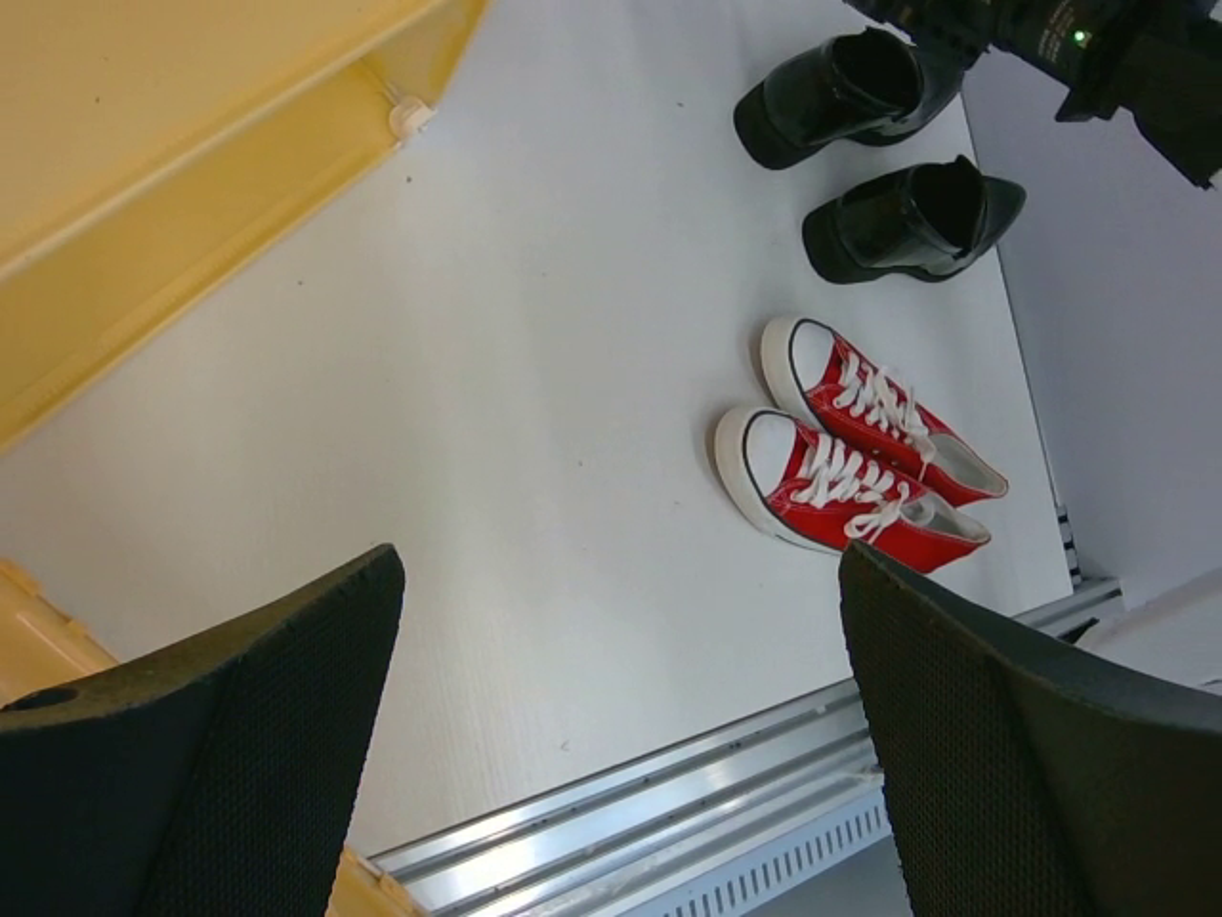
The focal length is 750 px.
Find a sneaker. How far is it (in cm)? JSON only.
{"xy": [795, 478], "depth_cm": 56.8}
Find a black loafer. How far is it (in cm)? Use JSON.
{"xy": [923, 220], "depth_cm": 60.2}
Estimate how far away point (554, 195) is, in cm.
55.2
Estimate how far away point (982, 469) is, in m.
0.64
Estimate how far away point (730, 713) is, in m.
0.56
